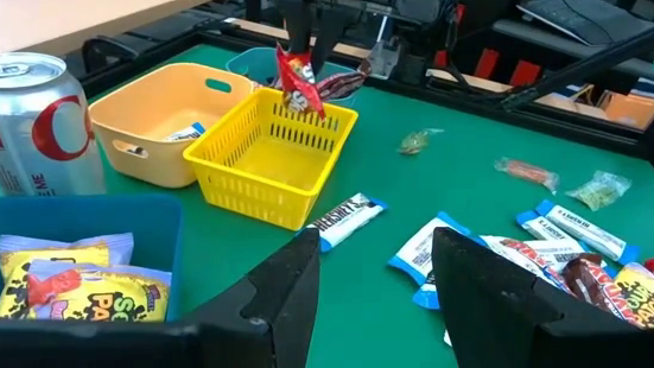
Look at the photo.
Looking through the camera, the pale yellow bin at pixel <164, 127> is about 16.6 inches away.
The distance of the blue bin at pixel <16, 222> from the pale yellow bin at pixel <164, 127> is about 8.1 inches.
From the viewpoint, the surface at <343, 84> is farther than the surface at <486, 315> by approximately 14.0 inches.
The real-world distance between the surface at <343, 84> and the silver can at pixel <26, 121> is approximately 11.5 inches.
